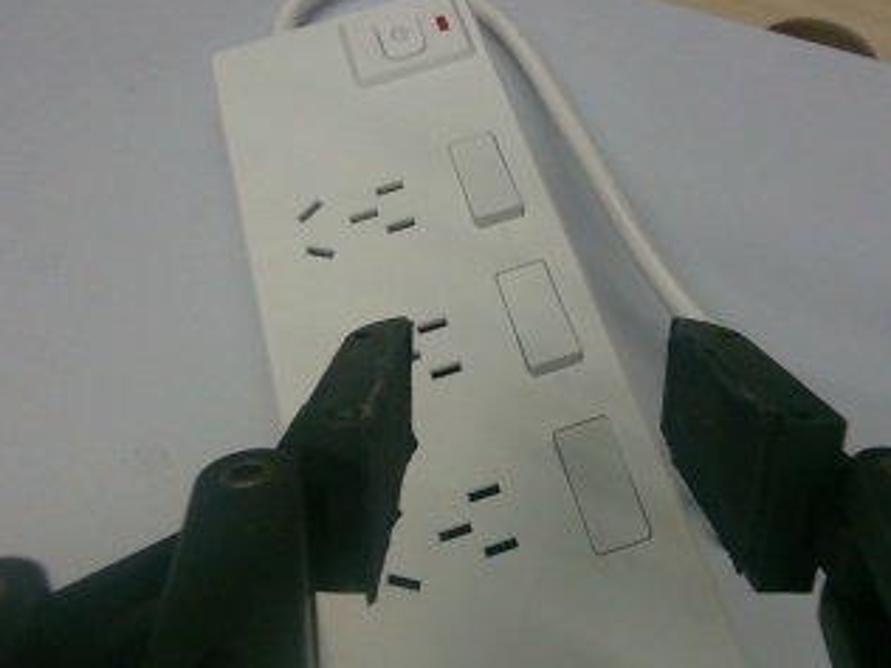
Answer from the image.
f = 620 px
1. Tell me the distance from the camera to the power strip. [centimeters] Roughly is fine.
Maybe 14 centimeters.
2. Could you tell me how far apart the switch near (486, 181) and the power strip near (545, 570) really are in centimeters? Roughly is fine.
Straight line: 10 centimeters.
